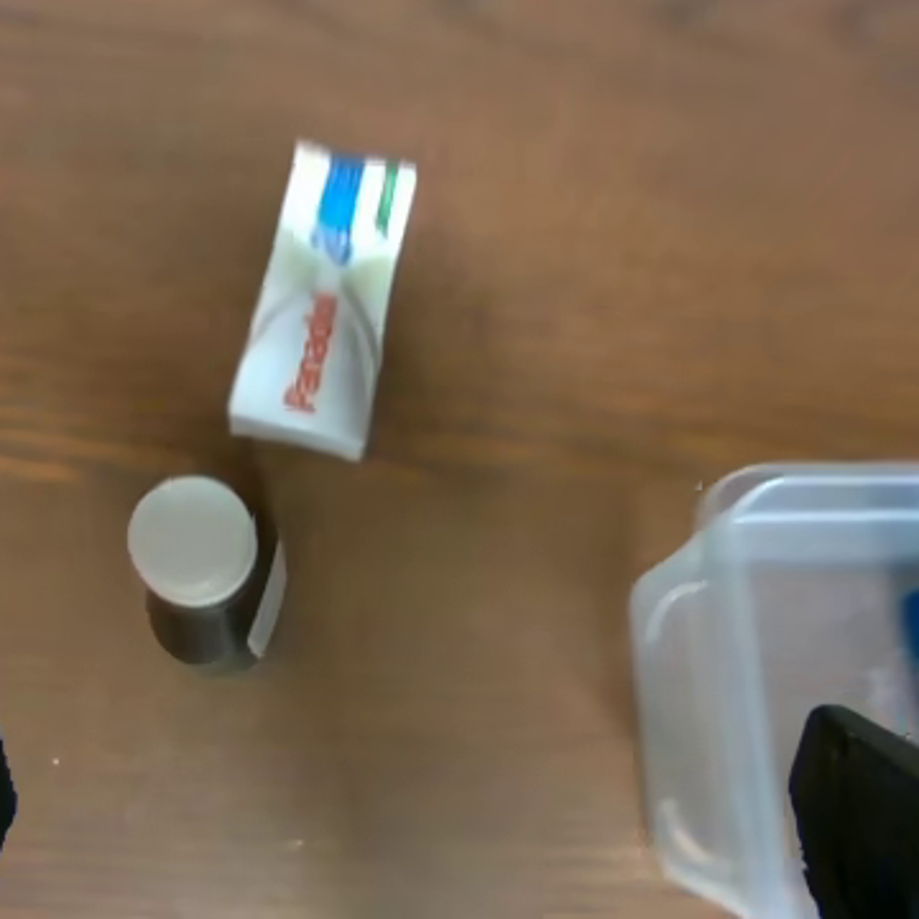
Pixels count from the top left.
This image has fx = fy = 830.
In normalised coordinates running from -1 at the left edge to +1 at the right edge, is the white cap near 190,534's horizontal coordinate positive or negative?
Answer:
Negative
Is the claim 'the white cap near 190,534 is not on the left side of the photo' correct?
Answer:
No
